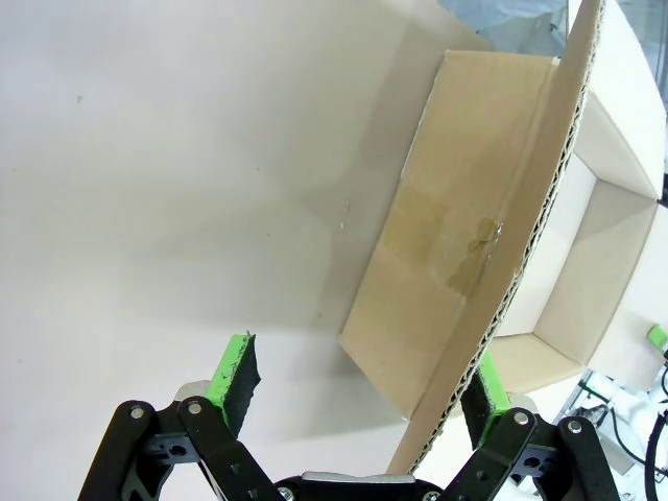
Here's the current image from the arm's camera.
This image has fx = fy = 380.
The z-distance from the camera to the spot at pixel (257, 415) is 0.317 metres.
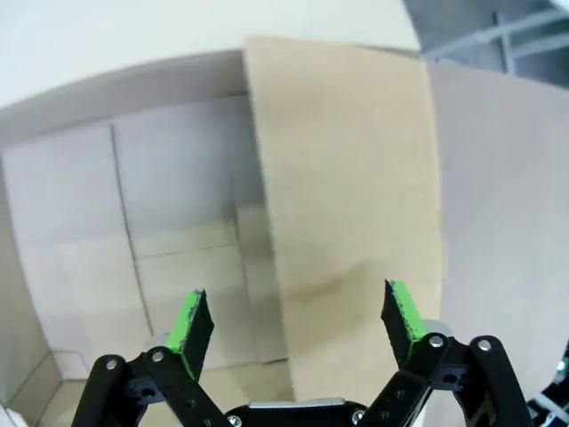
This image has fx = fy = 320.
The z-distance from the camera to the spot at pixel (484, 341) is 0.089 metres.
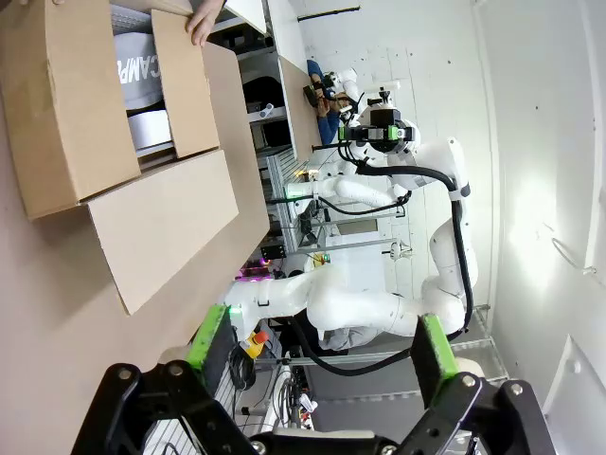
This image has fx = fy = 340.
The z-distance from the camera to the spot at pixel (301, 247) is 2.084 metres.
